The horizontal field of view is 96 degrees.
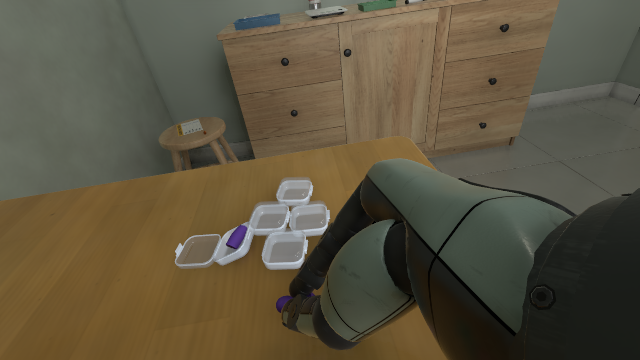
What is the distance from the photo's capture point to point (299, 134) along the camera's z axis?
1.485 metres

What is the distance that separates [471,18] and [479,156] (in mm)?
735

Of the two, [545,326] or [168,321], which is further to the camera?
[168,321]

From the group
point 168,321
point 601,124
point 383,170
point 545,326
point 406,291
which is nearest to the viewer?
point 545,326

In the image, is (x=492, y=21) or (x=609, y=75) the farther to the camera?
(x=609, y=75)

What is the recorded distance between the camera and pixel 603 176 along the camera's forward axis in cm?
139.8

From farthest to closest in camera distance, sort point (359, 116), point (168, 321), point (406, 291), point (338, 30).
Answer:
1. point (359, 116)
2. point (338, 30)
3. point (168, 321)
4. point (406, 291)

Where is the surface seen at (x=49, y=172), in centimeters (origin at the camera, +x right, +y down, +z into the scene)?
(-83.8, -2.3, 89.9)

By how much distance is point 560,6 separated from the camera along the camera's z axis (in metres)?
1.716

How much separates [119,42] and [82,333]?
1.604 meters

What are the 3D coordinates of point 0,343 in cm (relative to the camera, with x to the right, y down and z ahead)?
(-24.3, 12.4, 22.0)

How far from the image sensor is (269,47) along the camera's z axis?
1.240 meters

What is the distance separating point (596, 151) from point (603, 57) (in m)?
0.850

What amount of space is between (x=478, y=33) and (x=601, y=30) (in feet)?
3.962

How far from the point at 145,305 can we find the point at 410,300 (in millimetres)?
231

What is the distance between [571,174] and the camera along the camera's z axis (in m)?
1.438

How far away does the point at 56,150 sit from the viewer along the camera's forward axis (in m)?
0.938

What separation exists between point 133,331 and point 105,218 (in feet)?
0.573

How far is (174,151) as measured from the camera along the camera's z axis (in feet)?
4.092

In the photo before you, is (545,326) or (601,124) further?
(601,124)

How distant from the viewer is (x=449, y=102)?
1484mm

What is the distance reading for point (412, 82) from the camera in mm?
1410

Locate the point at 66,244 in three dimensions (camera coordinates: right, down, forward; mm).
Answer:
(-267, 68, 305)
